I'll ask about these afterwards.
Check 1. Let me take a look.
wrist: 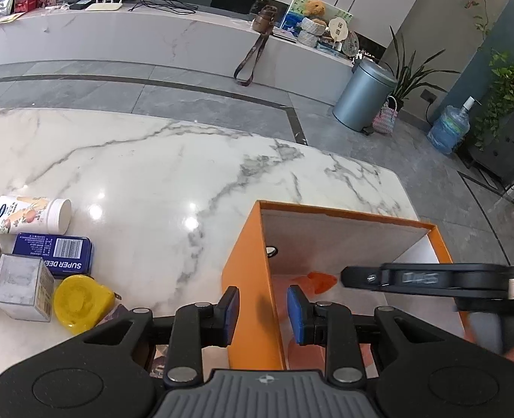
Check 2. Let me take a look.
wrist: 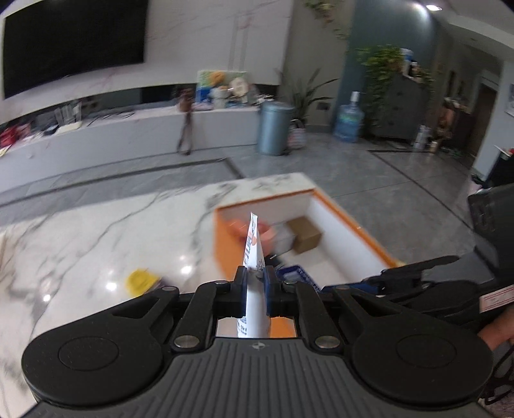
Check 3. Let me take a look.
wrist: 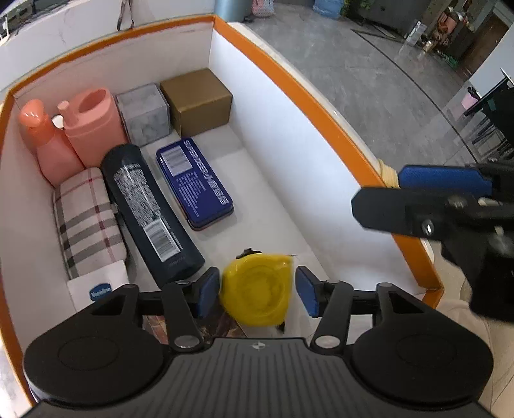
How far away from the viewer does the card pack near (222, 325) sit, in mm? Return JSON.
{"result_mm": 158}
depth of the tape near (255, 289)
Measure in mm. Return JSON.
{"result_mm": 138}
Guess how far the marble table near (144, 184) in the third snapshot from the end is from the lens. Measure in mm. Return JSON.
{"result_mm": 329}
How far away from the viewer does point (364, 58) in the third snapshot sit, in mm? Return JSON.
{"result_mm": 1345}
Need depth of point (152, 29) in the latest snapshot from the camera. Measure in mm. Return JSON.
{"result_mm": 155}
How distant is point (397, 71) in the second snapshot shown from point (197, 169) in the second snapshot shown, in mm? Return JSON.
{"result_mm": 2555}
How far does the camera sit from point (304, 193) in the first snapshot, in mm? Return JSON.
{"result_mm": 413}
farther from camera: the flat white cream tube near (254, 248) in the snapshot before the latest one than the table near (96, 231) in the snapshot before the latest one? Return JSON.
{"result": false}
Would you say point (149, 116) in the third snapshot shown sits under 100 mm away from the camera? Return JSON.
{"result": false}
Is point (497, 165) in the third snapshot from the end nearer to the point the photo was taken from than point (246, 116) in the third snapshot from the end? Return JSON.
{"result": false}
